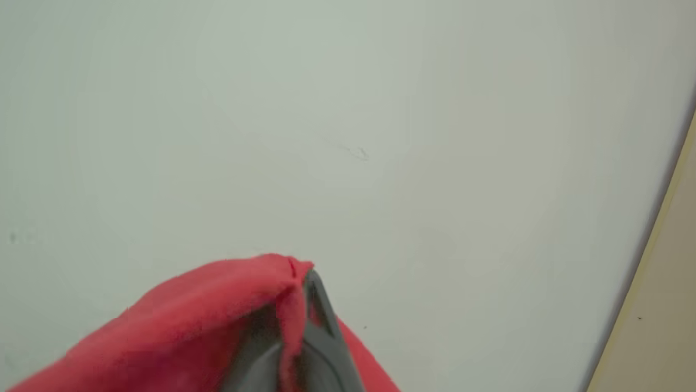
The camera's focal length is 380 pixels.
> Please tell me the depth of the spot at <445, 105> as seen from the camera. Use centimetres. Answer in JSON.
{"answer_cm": 60.1}
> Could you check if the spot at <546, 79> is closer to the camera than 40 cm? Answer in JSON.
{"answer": false}
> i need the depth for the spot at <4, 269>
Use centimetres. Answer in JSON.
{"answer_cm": 38.1}
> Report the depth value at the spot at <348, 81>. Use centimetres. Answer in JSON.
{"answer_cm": 53.5}
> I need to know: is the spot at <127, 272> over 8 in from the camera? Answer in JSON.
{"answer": true}
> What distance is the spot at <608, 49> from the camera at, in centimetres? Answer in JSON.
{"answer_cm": 70.9}
